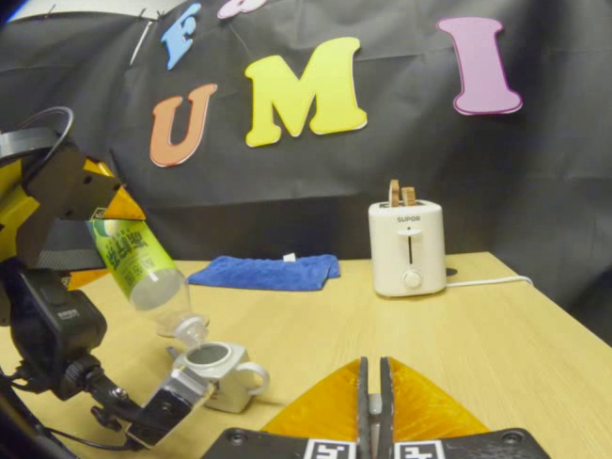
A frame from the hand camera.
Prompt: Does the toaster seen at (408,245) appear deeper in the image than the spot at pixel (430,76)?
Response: No

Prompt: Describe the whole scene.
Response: A light wooden table stands in front of a black backdrop decorated with large colourful letters. On the left, a gripper tips a clear bottle with a green label over a white cup-like container with a handle. A folded blue cloth and a white appliance sit towards the back, and another gripper with orange fingers is at the bottom.

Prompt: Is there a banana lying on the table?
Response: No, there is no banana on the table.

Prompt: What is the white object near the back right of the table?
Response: A toaster.

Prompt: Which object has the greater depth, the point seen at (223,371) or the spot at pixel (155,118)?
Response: spot at pixel (155,118)

